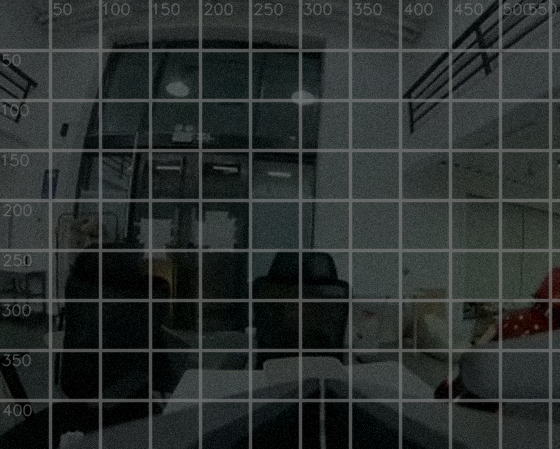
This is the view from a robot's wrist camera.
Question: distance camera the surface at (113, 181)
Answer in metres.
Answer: 3.49 m.

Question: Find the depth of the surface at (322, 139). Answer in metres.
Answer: 3.40 m.

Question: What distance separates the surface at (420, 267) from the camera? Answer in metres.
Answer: 3.25 m.

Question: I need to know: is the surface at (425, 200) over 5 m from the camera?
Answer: No.

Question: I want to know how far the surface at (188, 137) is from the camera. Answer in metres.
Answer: 3.45 m.

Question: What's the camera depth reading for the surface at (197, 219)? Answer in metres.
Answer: 3.40 m.

